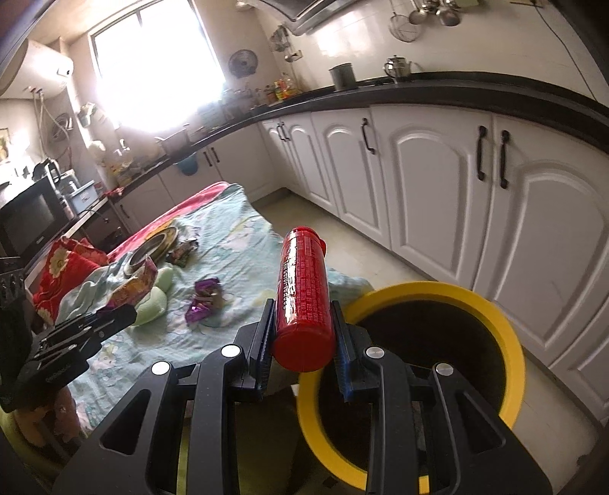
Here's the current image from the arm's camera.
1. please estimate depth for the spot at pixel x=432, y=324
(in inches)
11.6 inches
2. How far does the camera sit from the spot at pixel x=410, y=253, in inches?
32.9 inches
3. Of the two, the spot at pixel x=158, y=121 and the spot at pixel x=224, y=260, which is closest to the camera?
The spot at pixel x=224, y=260
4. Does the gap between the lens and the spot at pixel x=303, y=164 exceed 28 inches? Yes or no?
Yes
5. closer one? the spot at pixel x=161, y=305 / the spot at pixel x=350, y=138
The spot at pixel x=161, y=305
